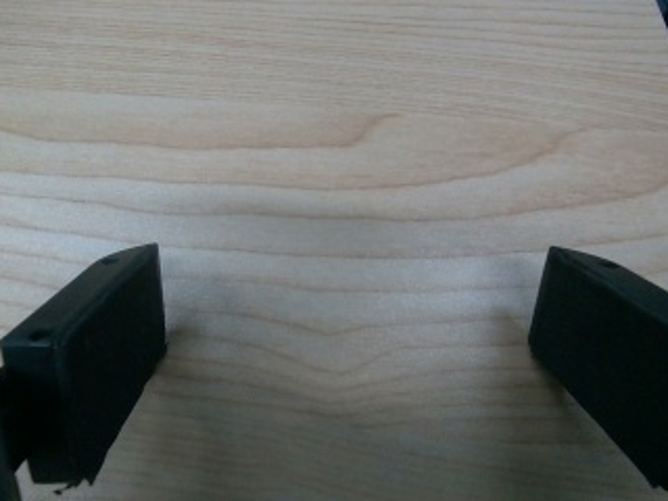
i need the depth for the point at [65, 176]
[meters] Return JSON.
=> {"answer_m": 0.12}
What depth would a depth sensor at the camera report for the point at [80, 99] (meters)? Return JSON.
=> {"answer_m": 0.13}
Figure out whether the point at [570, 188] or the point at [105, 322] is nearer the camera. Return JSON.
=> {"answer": "point at [105, 322]"}
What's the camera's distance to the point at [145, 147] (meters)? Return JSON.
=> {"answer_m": 0.12}
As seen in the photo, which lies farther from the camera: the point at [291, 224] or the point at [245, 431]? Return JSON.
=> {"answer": "point at [291, 224]"}
